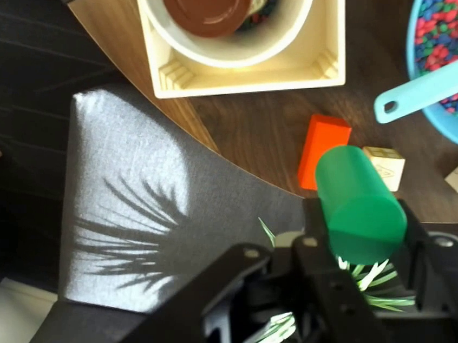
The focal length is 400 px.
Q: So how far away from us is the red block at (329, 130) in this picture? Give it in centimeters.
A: 32.1
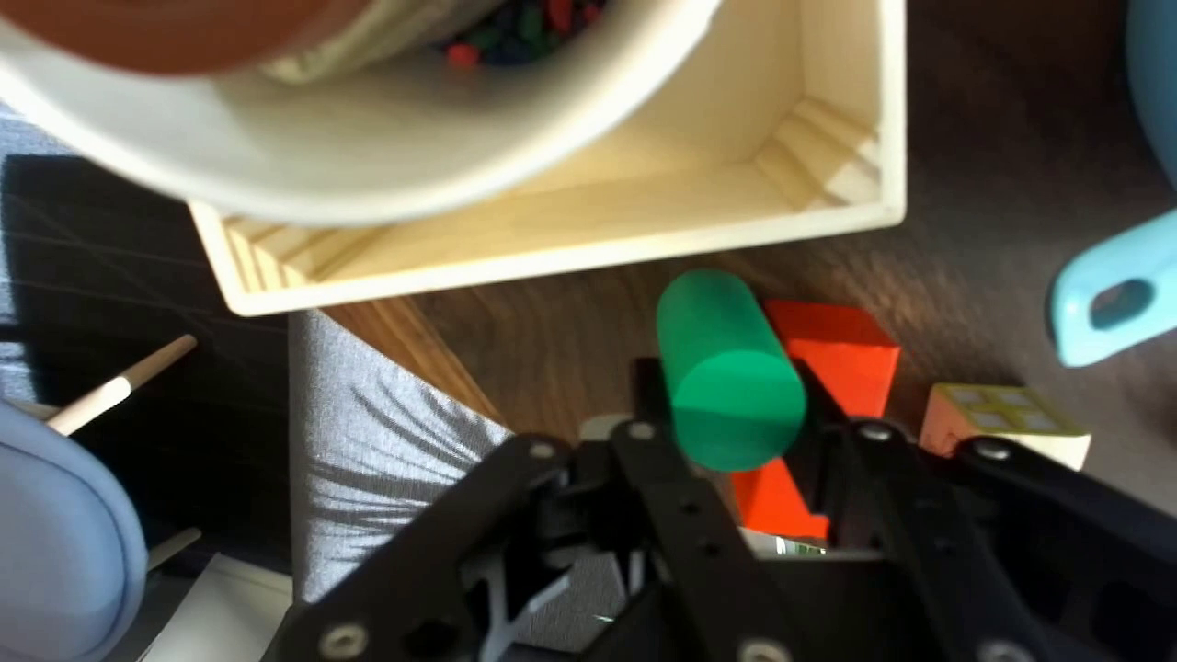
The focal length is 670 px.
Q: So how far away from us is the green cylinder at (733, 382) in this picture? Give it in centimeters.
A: 14.2
